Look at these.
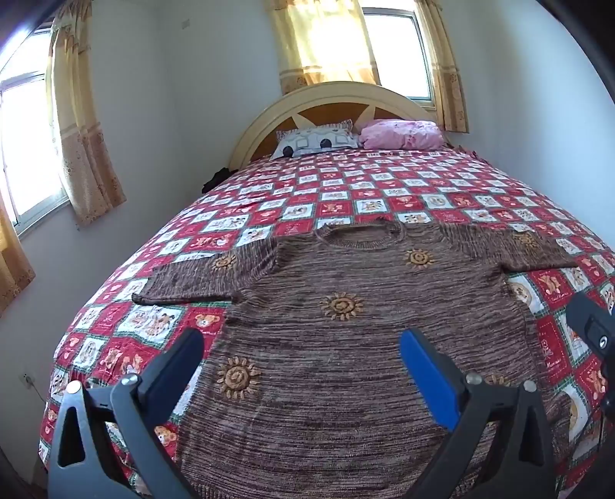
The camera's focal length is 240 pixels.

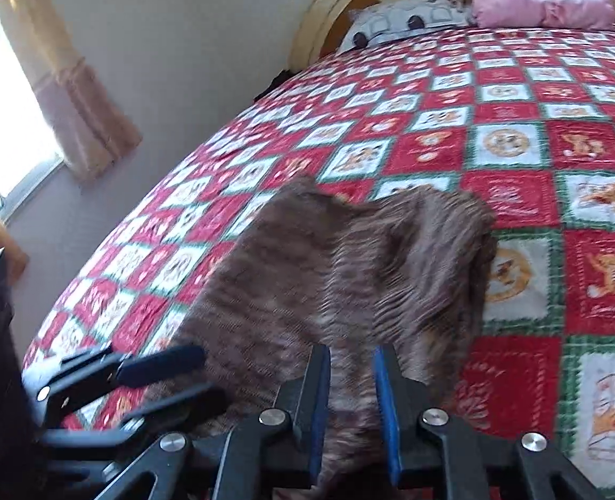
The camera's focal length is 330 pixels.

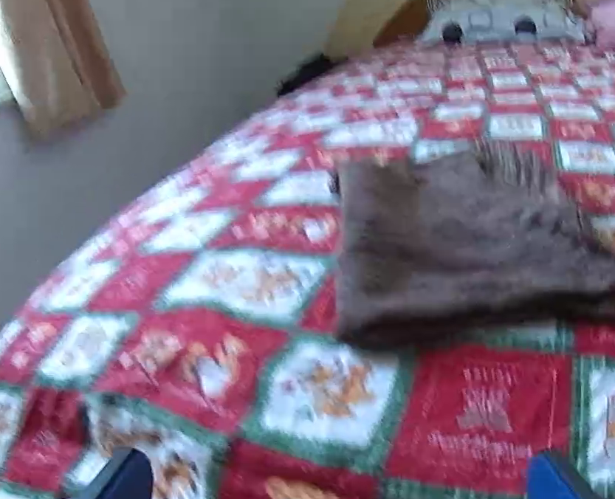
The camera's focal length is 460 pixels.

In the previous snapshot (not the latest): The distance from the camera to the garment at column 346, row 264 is 22 centimeters.
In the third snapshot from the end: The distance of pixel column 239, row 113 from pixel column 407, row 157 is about 141 centimeters.
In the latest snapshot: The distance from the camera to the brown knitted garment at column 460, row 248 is 32 centimeters.
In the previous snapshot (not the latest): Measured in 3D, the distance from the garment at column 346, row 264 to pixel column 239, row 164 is 43 centimeters.
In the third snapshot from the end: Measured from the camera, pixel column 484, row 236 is 34 centimeters away.
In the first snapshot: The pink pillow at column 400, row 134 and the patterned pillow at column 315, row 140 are 56 centimeters apart.
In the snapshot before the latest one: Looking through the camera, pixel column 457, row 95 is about 44 centimeters away.
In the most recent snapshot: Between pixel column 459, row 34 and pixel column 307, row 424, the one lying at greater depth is pixel column 459, row 34.
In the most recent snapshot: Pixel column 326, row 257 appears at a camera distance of 38 centimeters.
